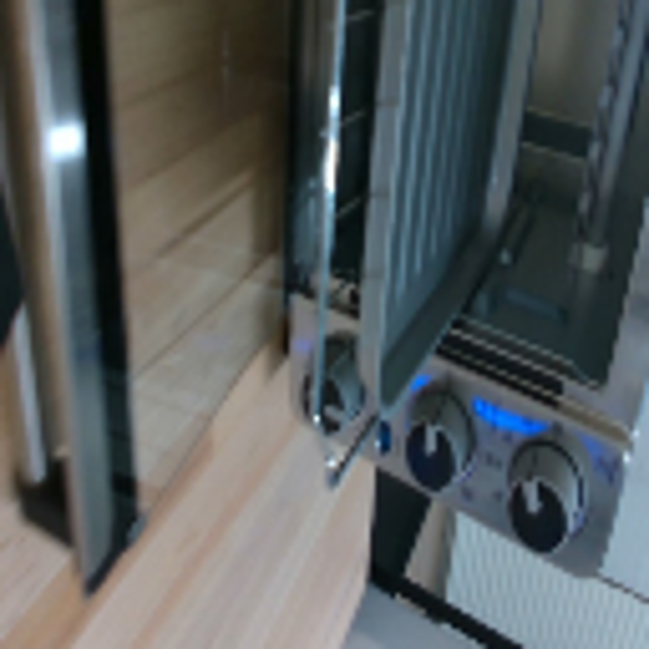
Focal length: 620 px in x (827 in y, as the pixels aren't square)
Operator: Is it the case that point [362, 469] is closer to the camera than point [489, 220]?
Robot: No.
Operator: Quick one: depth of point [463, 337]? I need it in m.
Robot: 0.348
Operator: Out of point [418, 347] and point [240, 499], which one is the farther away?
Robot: point [240, 499]
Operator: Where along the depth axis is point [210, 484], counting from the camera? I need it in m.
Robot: 0.369
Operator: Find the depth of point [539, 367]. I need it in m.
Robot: 0.334
